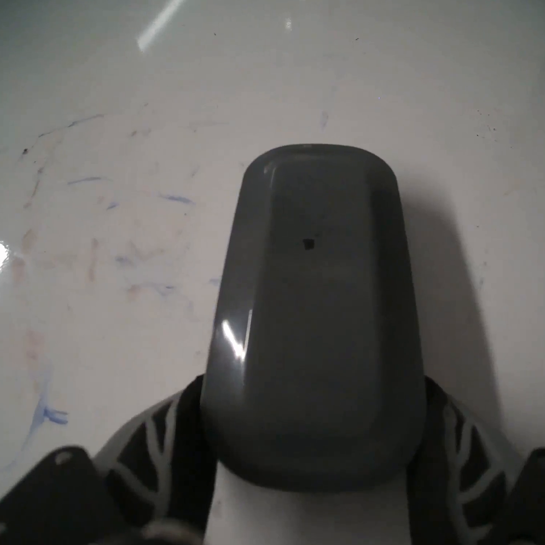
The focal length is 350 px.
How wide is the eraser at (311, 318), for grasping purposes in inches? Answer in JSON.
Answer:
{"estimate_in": 2.4}
